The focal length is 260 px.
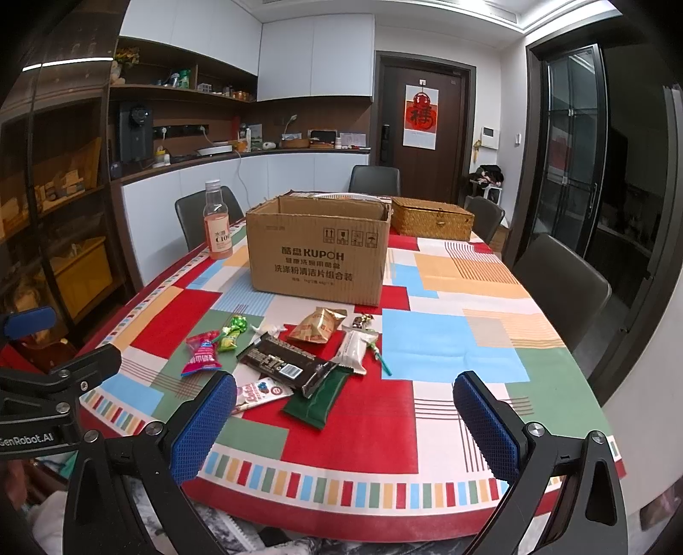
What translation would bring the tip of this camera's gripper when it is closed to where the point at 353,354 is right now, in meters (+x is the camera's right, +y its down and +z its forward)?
(0.008, 0.038, 0.191)

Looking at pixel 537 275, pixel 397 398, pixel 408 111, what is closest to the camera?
pixel 397 398

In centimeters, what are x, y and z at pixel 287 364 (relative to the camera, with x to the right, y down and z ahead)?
(-6.8, 8.3, 29.9)

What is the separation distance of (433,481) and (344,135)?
253.5 cm

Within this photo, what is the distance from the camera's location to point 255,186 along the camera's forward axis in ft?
6.330

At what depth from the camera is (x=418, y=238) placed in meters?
0.771

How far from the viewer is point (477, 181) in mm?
2031

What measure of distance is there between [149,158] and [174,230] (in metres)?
0.586

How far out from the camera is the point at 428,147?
225.9 centimetres

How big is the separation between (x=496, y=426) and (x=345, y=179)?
2.279 meters

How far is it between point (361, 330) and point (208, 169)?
1.484 meters

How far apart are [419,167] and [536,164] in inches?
47.74

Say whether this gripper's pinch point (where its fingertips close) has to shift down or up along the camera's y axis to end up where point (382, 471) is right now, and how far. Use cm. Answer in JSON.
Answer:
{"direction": "down", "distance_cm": 13.2}

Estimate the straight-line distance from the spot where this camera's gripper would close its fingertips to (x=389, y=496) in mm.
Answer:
162

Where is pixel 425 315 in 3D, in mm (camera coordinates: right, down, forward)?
(135, 36, 432)

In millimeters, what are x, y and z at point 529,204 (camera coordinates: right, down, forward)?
(1471, -717, 1636)

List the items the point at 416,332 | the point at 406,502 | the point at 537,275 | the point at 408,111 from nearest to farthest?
the point at 406,502
the point at 416,332
the point at 537,275
the point at 408,111

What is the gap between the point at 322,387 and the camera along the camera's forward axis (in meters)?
0.283

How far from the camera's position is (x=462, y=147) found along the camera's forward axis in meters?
2.139

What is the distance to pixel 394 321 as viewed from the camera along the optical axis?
416 mm

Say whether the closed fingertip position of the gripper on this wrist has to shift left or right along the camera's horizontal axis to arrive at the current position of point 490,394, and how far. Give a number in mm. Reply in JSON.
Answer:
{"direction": "right", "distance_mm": 53}

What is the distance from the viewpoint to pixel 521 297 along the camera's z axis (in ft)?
1.618

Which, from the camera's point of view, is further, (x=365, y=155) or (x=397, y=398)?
(x=365, y=155)

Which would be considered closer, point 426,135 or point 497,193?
point 497,193

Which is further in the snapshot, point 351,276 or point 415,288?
point 415,288

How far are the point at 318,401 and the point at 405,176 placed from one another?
2.637 meters

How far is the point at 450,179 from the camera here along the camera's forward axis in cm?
239.8
